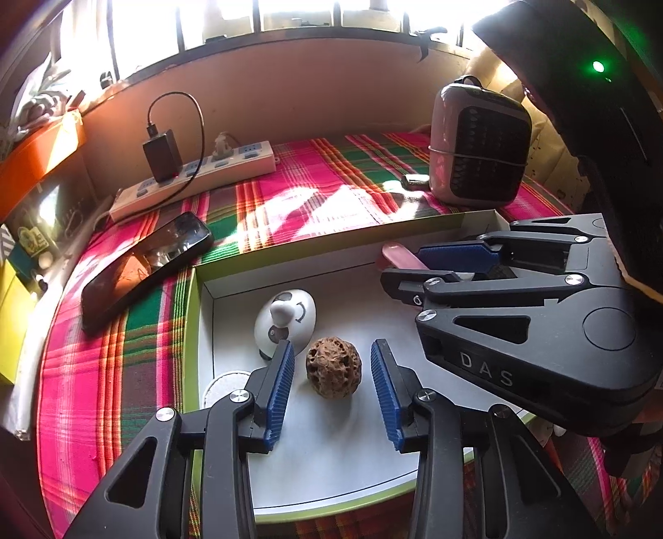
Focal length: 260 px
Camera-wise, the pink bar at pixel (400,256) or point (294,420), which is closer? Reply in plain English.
Between point (294,420) and the pink bar at pixel (400,256), the nearer to the camera turns out to be point (294,420).
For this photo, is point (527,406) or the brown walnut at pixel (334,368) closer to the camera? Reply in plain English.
Point (527,406) and the brown walnut at pixel (334,368) differ in depth, and the closer of them is point (527,406).
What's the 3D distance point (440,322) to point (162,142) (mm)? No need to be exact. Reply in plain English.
Measured in 3D, the distance from point (440,322) to point (162,142) is 360 millimeters.
